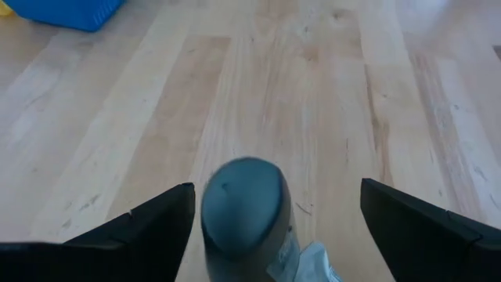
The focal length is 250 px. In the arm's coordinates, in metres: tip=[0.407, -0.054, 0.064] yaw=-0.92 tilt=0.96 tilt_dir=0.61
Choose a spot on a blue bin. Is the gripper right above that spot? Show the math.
Blue bin: at (82, 15)
Where the gripper would land: (263, 232)
Offset right in the image ≈ -0.177 m
Offset up in the image ≈ 0.197 m
Image right, in the arm's axes = (cos(yaw), sin(yaw)) = (cos(-0.92), sin(-0.92)) = (0.606, -0.796)
Image up, in the arm's axes = (-sin(yaw), cos(yaw)) = (0.796, 0.606)
Move = offset right * image right + offset up * image up = -0.177 * (0.606, -0.796) + 0.197 * (0.796, 0.606) = (0.050, 0.260) m
Target = tip + move = (0.407, -0.054) + (0.050, 0.260) = (0.457, 0.206) m
Distance to move = sqrt(0.050^2 + 0.260^2) = 0.265 m
Lined up (within 0.02 m)? 0.265 >= 0.02, so no
